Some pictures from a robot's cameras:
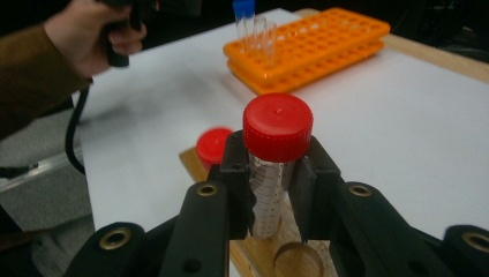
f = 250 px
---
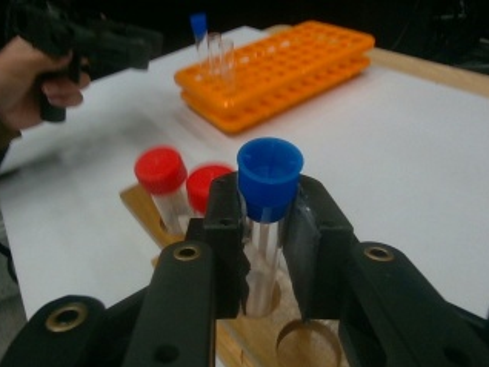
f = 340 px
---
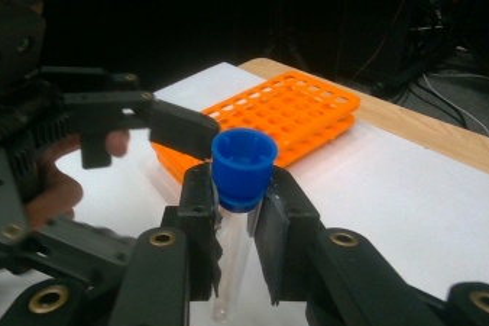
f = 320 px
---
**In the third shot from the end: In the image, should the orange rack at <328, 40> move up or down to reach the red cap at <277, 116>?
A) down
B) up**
A

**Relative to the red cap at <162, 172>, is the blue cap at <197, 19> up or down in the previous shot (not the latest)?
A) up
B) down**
A

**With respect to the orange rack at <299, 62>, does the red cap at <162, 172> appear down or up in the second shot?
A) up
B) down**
B

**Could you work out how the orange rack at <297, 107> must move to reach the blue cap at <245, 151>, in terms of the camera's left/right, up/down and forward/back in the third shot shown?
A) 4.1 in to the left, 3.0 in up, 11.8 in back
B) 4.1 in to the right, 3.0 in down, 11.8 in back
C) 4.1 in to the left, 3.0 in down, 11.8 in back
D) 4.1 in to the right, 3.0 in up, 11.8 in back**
C

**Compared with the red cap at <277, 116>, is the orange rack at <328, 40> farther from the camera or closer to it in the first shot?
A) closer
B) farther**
B

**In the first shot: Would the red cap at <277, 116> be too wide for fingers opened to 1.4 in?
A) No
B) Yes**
A

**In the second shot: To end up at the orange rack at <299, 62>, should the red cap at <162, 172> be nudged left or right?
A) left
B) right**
B

